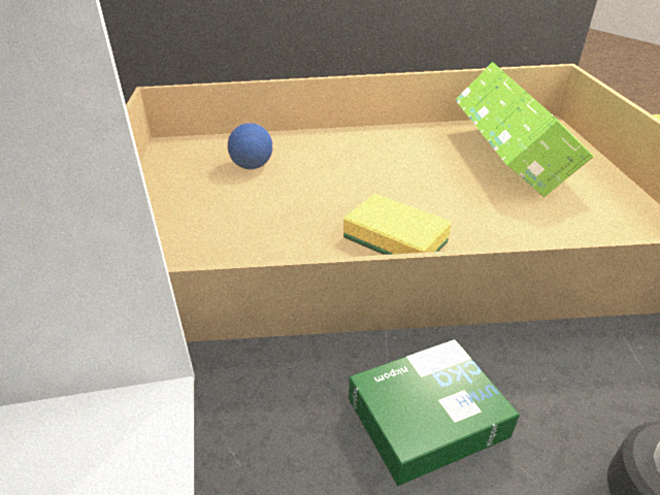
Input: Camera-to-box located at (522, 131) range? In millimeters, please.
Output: ~552 mm.
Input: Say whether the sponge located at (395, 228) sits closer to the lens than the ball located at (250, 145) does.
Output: Yes.
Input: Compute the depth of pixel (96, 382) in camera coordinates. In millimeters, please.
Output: ~355 mm.
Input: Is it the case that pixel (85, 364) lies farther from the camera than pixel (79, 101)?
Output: Yes.
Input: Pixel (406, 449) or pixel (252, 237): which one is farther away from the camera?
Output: Pixel (252, 237).
